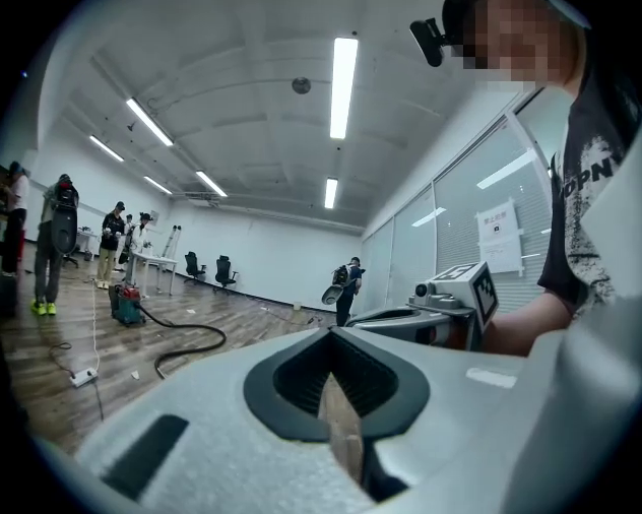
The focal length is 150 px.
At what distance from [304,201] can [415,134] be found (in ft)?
10.62

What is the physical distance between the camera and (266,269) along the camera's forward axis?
4730 millimetres

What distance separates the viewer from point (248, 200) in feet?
15.48

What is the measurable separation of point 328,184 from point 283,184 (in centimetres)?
220.9

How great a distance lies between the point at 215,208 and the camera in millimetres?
4985

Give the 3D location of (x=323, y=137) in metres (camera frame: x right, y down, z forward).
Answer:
(0.034, -2.383, 2.604)

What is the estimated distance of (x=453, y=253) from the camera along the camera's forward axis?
111.7 cm

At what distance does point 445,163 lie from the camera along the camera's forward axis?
122.5 cm

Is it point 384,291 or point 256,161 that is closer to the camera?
point 384,291

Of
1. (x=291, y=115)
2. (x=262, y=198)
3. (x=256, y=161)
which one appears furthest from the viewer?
(x=262, y=198)

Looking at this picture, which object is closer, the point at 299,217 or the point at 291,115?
the point at 291,115

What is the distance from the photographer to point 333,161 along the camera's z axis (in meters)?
3.18

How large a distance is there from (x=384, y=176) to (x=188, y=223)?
6880mm

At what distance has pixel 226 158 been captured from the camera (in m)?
3.42

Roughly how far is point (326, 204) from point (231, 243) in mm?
3498

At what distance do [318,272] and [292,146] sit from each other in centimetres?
348.4

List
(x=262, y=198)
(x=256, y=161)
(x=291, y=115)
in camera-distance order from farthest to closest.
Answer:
1. (x=262, y=198)
2. (x=256, y=161)
3. (x=291, y=115)

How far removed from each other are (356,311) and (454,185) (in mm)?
3635

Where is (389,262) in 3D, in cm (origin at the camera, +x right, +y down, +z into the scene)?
(117.9, 9.8, 250.3)

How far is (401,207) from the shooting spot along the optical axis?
7.465 ft

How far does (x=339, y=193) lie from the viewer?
4360mm

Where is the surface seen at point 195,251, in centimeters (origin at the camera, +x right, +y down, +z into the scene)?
(-455.5, -19.3, 472.7)
